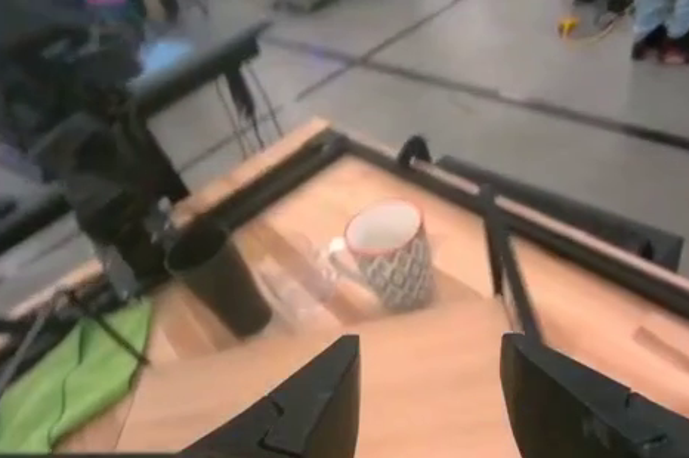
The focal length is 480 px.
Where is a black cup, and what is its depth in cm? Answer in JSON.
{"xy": [207, 265], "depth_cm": 50.5}
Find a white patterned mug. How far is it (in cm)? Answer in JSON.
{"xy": [385, 241], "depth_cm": 49.5}
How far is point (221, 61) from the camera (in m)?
1.025
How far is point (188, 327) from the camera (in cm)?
63.6
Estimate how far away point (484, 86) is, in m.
2.710
